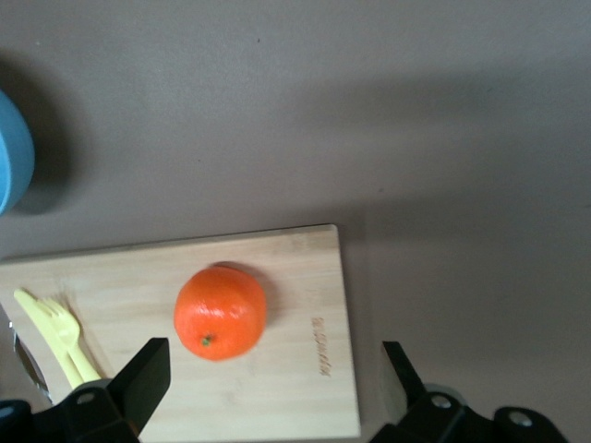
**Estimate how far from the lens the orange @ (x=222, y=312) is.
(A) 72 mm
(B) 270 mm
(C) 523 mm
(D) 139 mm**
(B)

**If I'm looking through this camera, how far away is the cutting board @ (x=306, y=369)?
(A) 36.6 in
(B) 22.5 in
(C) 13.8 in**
(C)

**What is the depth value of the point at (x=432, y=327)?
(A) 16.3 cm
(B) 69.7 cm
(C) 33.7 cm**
(C)

